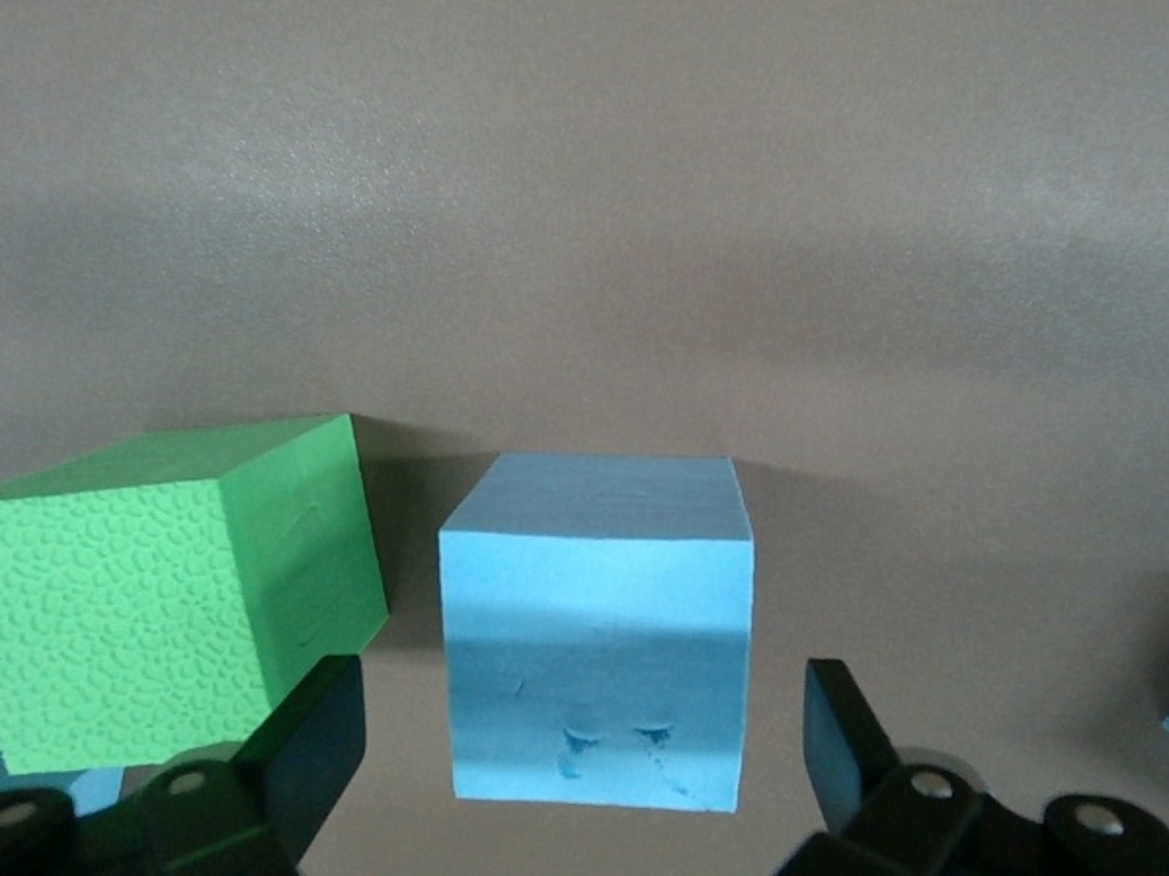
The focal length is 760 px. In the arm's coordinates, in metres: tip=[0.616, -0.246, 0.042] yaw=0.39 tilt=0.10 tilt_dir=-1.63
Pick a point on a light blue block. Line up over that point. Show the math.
Light blue block: at (596, 623)
Going straight down, the gripper lands at: (583, 701)
Gap right in the picture ≈ 0.005 m
Gap up in the picture ≈ 0.025 m
Picture right, in the arm's axes = (cos(yaw), sin(yaw)) = (cos(0.39), sin(0.39)) = (0.925, 0.380)
Picture up, in the arm's axes = (-sin(yaw), cos(yaw)) = (-0.380, 0.925)
Move = gap right × picture right + gap up × picture up = 0.005 × (0.925, 0.380) + 0.025 × (-0.380, 0.925) = (-0.005, 0.025) m
Goal = tip + move = (0.616, -0.246) + (-0.005, 0.025) = (0.611, -0.221) m
Length of the move = √((-0.005)² + 0.025²) = 0.025 m
Lined up before the move (within 0.02 m)? 0.025 ≥ 0.02, so no
